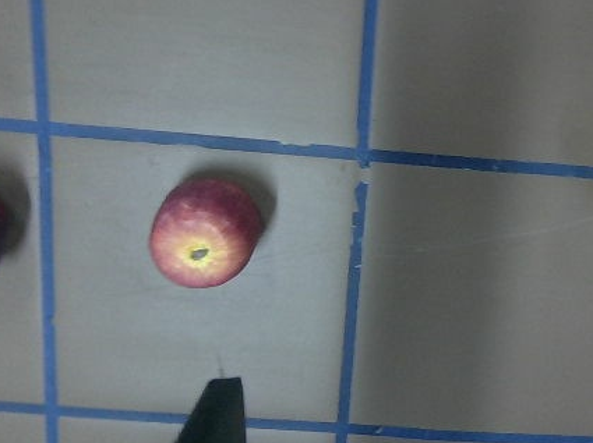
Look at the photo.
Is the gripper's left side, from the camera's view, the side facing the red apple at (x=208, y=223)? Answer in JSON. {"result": "yes"}
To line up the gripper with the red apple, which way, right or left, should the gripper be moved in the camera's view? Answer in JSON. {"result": "left"}
